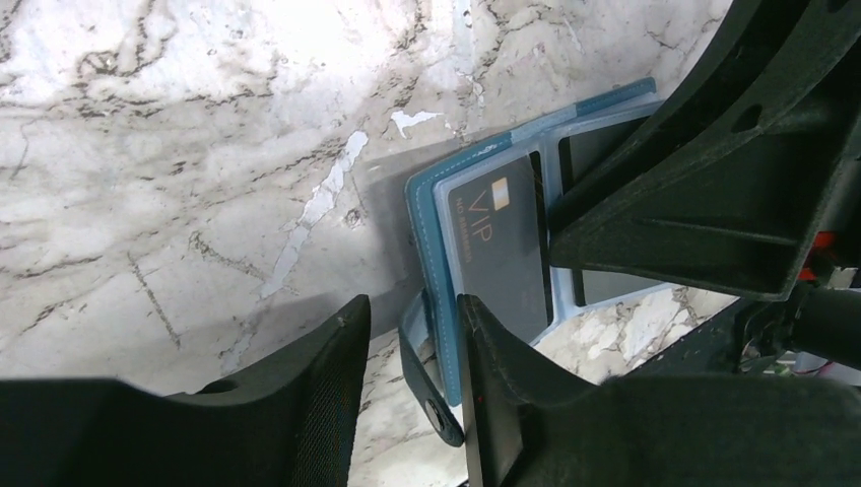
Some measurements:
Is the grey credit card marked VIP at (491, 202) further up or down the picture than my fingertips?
up
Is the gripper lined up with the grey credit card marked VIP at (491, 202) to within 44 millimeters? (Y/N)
Y
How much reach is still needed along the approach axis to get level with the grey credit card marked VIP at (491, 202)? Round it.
4 centimeters
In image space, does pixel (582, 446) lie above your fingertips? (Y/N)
N
